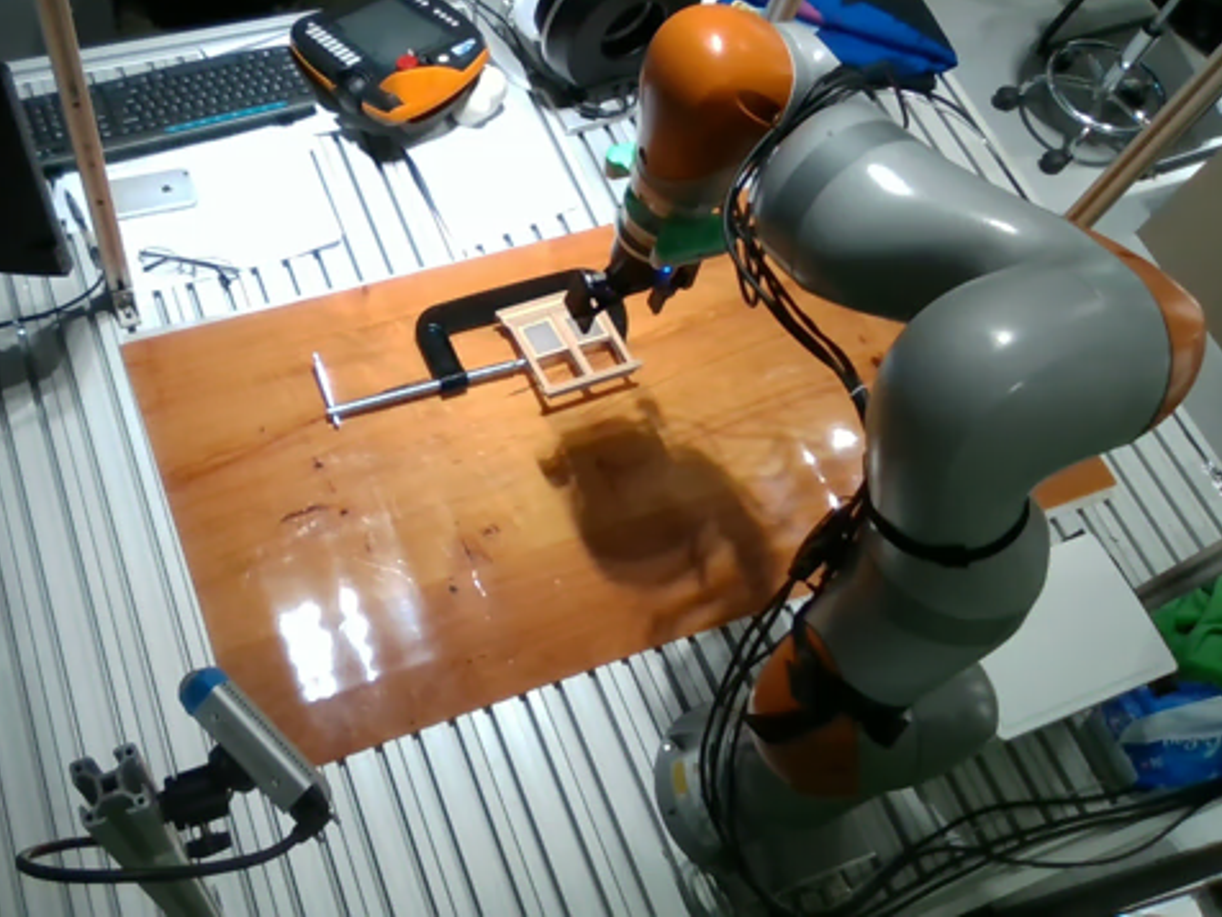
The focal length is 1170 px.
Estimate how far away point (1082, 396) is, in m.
0.699
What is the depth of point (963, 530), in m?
0.771
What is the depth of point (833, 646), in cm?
92.2
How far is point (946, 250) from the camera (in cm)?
81.2
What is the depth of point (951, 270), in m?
0.817
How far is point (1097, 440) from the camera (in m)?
0.721
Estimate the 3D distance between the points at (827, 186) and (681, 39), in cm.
20.7
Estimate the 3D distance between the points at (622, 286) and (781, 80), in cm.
32.6
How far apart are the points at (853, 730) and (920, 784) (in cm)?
9.7
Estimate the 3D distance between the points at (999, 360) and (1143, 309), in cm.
10.2
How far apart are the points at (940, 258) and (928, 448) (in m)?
0.166
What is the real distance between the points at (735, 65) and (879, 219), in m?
0.206
